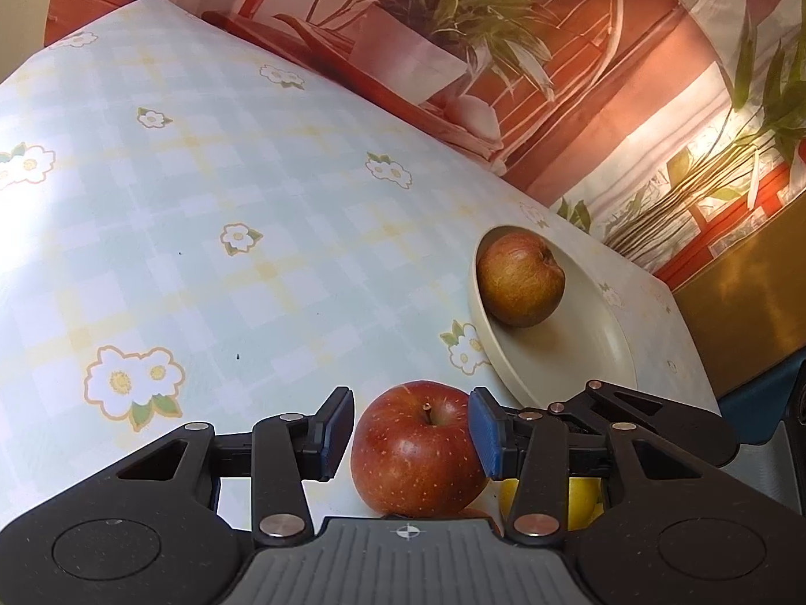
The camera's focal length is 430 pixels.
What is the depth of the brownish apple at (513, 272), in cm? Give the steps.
True size ≈ 6.5 cm
Edge pixels: (495, 240), (542, 320)
Apparent size = sqrt((542 - 495)^2 + (320 - 240)^2) = 93 px
Depth = focal length * true size / apparent size = 430 * 6.5 / 93 = 30.1 cm
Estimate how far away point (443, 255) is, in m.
0.33
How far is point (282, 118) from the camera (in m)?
0.31
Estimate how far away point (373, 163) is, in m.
0.34
